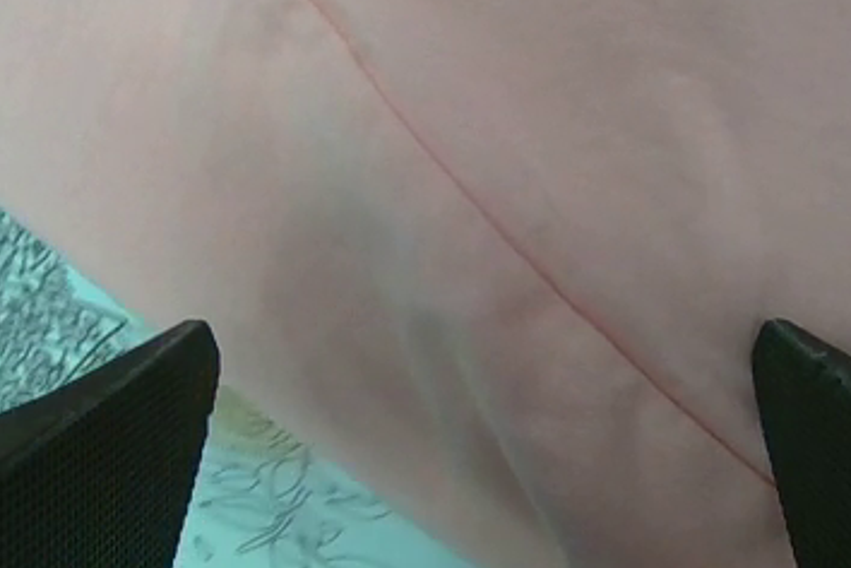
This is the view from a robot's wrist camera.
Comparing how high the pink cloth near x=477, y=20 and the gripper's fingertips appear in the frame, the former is higher.
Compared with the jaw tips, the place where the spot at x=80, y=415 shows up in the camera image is lower.
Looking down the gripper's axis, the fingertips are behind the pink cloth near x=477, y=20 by 0.04 m.
